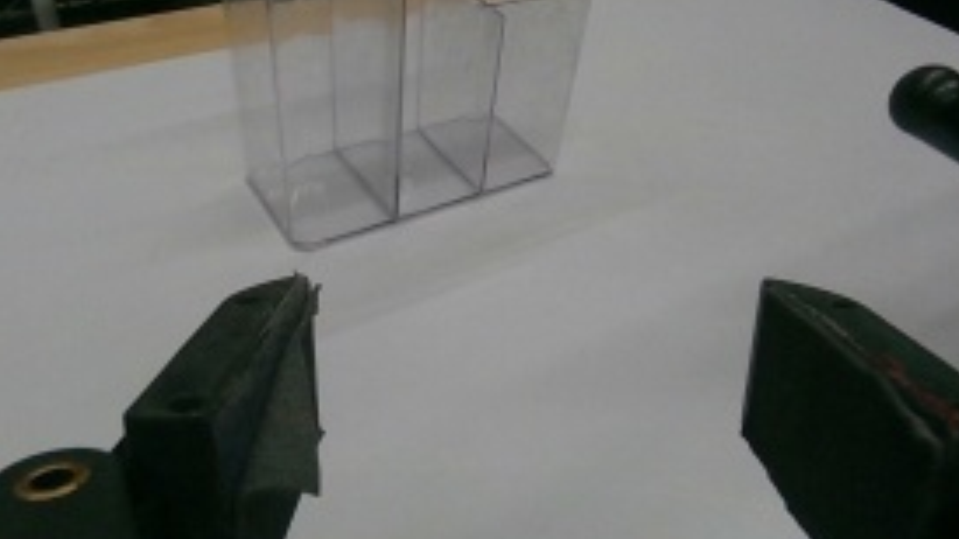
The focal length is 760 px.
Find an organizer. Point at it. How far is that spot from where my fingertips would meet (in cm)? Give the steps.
Where the fingertips would meet: at (524, 348), depth ≈ 11.4 cm
Organizer: at (411, 19), depth ≈ 25.0 cm
Ahead = object depth - fingertip depth = 25.0 - 11.4 = 13.6 cm
Right of the fingertips ≈ -2.5 cm
Down from the fingertips ≈ -9.9 cm
Distance = √(ahead² + right² + down²) = √(13.6² + (-2.5)² + (-9.9)²) = 17.0 cm
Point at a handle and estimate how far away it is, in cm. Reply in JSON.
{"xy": [950, 113], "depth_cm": 16.9}
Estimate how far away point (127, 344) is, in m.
0.252
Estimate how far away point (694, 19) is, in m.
0.489
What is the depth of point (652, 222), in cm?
32.7
